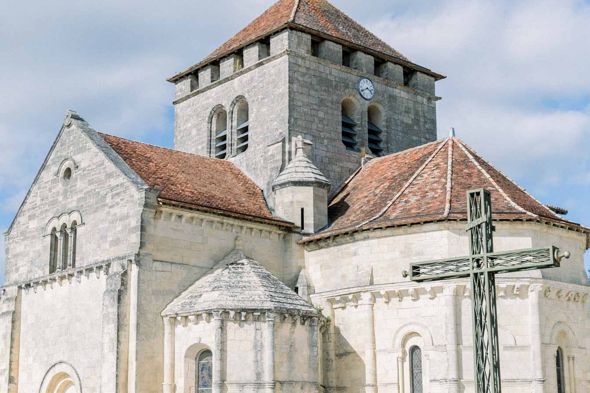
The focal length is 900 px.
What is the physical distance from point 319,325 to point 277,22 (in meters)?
13.7

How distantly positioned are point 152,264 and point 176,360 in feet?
9.81

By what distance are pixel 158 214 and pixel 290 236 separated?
17.2 feet

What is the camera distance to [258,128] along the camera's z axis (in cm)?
3485

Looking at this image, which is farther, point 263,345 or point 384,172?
point 384,172

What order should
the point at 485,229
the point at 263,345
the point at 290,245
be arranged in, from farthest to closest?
the point at 290,245
the point at 263,345
the point at 485,229

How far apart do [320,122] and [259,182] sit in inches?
132

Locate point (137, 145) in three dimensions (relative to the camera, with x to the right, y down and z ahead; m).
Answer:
(-5.54, -1.78, 31.69)

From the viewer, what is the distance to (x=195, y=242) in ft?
94.3

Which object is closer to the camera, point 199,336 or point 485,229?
point 485,229

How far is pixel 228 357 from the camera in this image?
25.8 m

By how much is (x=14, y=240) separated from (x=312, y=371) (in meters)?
12.8

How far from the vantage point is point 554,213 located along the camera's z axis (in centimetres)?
3197

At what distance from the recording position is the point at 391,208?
28750 millimetres

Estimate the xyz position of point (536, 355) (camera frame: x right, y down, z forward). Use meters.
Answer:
(6.91, 4.55, 25.98)

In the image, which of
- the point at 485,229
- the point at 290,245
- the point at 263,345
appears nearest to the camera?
the point at 485,229

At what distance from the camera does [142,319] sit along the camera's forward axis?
26.7 m

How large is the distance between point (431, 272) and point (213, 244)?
51.3 feet

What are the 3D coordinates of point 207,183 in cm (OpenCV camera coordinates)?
(-303, -44, 3142)

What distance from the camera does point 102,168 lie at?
96.1 feet

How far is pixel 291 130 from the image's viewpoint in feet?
110

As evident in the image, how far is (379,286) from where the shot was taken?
90.9 ft
